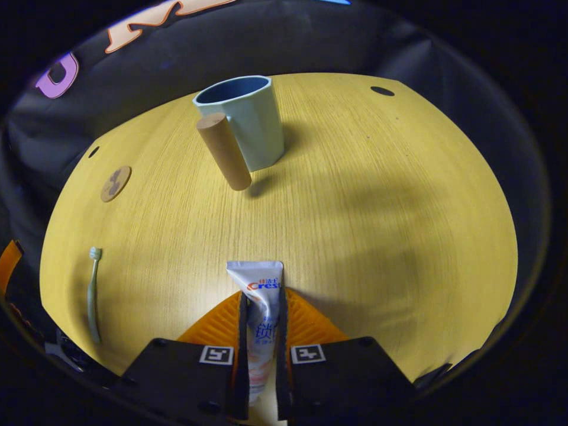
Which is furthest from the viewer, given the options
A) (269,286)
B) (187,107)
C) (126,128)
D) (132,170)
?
(126,128)

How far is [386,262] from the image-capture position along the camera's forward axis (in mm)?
146

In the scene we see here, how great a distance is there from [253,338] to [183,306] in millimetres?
85

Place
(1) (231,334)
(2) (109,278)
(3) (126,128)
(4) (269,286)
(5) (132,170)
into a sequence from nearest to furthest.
(1) (231,334)
(4) (269,286)
(2) (109,278)
(5) (132,170)
(3) (126,128)

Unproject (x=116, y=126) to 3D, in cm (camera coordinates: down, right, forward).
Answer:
(-35.7, -56.8, 39.6)

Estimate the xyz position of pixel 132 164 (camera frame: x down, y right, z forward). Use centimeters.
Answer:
(-10.4, -27.1, 25.4)

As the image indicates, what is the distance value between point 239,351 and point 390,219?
0.564 ft

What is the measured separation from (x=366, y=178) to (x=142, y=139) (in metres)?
0.42

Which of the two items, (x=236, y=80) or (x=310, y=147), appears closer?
(x=236, y=80)

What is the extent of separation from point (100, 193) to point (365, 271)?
43.6cm

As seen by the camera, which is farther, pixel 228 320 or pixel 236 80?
pixel 236 80

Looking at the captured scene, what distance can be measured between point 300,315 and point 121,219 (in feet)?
0.88

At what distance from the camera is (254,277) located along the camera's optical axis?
5.31 inches

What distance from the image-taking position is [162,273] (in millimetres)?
157

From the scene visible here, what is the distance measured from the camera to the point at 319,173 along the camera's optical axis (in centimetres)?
19.8

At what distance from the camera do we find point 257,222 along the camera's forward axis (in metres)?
0.18

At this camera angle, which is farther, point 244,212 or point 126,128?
point 126,128

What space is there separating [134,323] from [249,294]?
16.1cm

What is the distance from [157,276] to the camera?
0.16 m

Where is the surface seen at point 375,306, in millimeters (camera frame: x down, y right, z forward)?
(86, 79, 129)

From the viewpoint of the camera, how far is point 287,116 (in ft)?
0.84

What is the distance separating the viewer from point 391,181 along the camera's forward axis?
18.5 cm

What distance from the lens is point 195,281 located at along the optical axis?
0.15 metres
